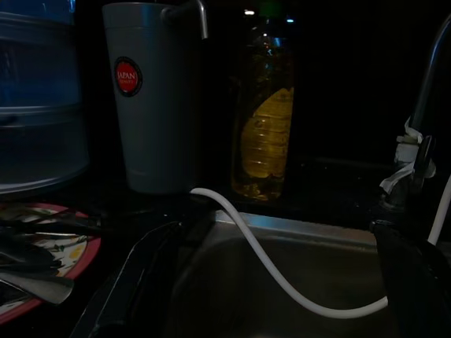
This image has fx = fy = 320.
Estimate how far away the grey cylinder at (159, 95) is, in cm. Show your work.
Real size ≈ 11.1 cm
Edges: (116, 102), (200, 90)
Size in the image = √((200 − 116)² + (102 − 90)²) = 85 px
Distance = focal length × real size / size in the image = 320 × 11.1 / 85 = 41.8 cm
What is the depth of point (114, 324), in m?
0.06
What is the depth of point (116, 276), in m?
0.07
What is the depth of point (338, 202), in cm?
47.5
